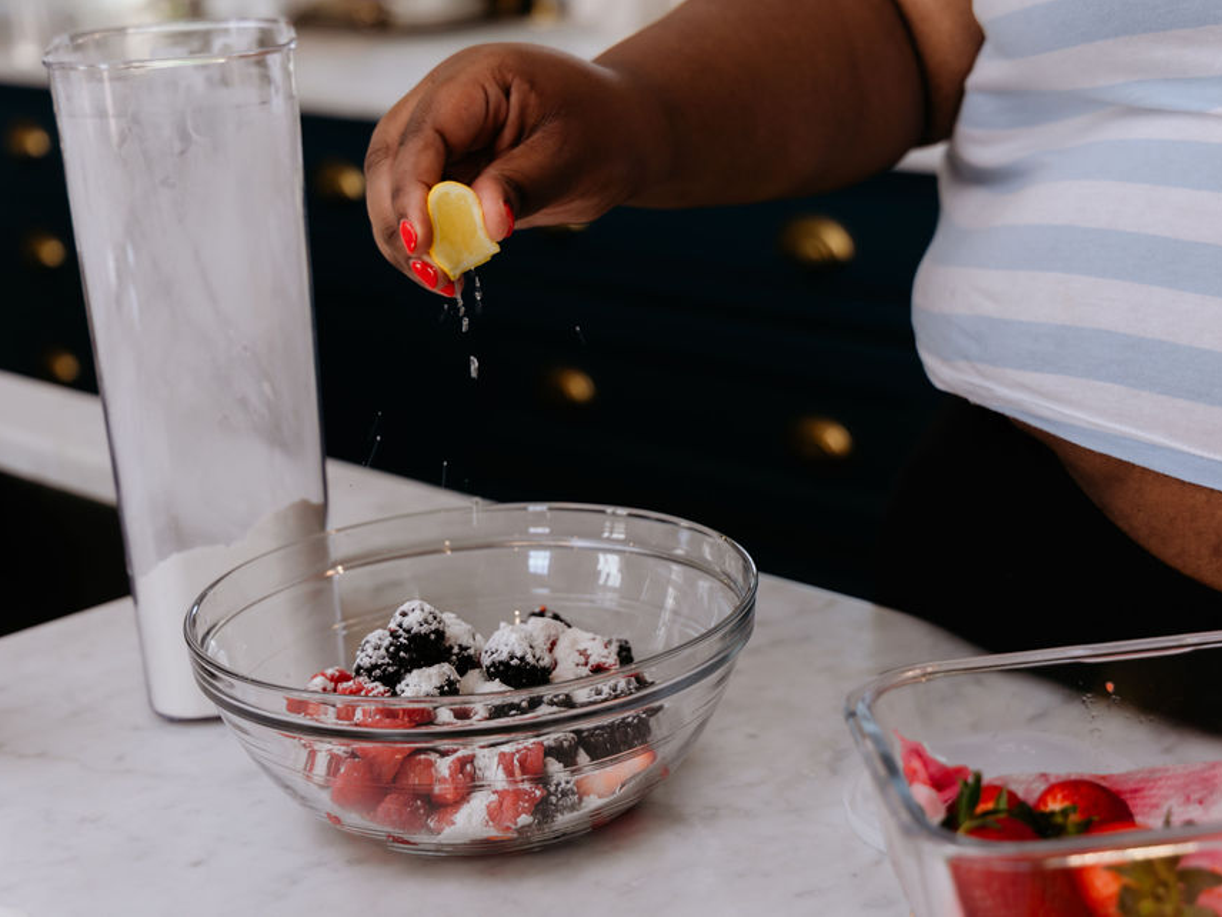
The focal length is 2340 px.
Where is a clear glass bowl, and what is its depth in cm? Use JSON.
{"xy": [478, 732], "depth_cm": 87.7}
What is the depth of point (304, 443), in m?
1.066
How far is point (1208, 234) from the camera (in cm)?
106.5
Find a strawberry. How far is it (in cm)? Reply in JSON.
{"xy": [1079, 806], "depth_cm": 80.1}
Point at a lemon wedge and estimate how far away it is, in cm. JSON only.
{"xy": [458, 230], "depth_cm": 97.6}
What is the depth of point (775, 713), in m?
1.048
